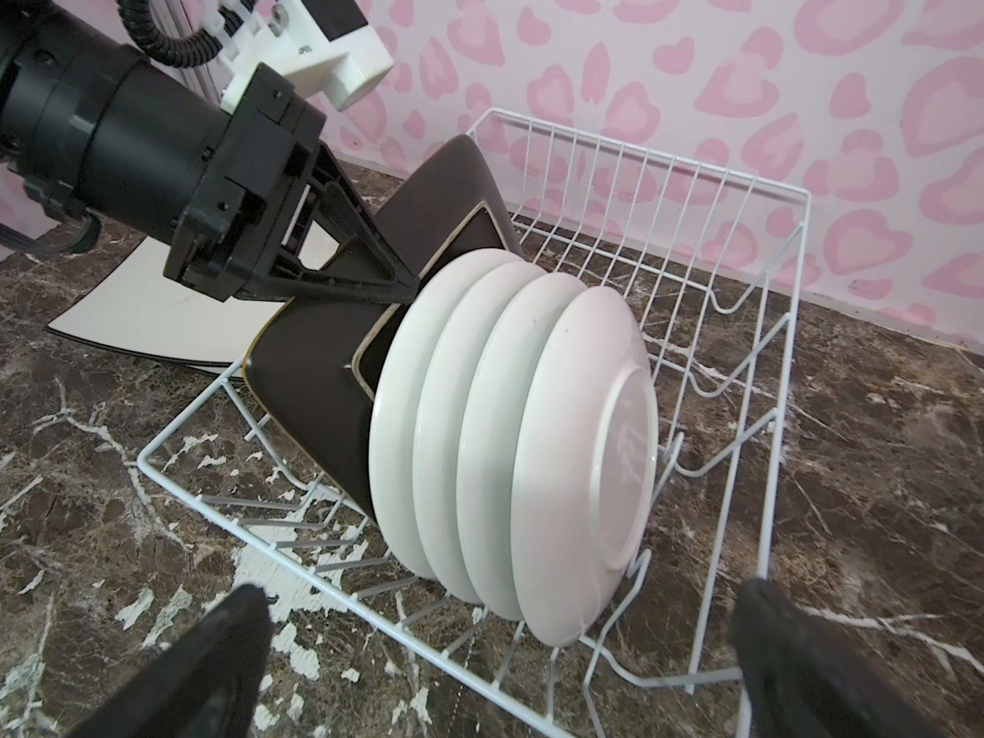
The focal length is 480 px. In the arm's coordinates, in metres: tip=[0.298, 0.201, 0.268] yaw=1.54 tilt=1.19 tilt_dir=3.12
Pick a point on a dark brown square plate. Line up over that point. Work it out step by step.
Dark brown square plate: pixel (309, 366)
Going straight down, the gripper lands at: (494, 725)
Error right in the image ≈ -0.082 m
Error up in the image ≈ 0.108 m
Image right, in the arm's axes = (cos(yaw), sin(yaw)) = (cos(1.54), sin(1.54)) = (0.031, 1.000)
Image up, in the arm's axes = (-sin(yaw), cos(yaw)) = (-1.000, 0.031)
Move = error right × image right + error up × image up = -0.082 × (0.031, 1.000) + 0.108 × (-1.000, 0.031) = (-0.111, -0.079) m
Goal = tip + move = (0.298, 0.201) + (-0.111, -0.079) = (0.187, 0.122) m
Distance to move = √((-0.111)² + (-0.079)²) = 0.136 m
Lined up to begin with (within 0.02 m)? 0.136 ≥ 0.02, so no
